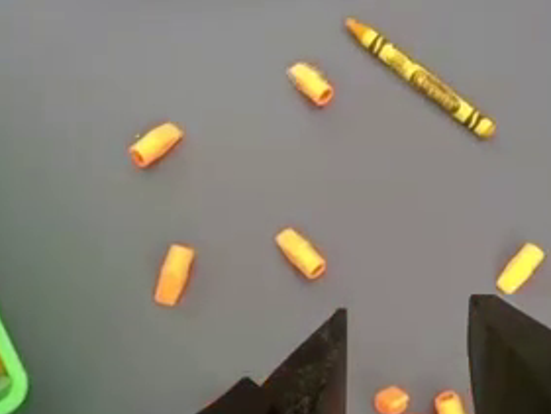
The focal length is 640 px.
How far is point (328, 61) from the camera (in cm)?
31.7
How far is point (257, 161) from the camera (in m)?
0.296
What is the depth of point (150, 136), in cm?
28.4
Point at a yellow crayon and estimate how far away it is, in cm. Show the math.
Position in the image: (373, 42)
Opposite edges: (346, 20), (493, 134)
Apparent size = √((493 − 346)² + (134 − 20)²) = 186 px
True size ≈ 9.4 cm
Distance = focal length × true size / apparent size = 640 × 9.4 / 186 = 32.3 cm
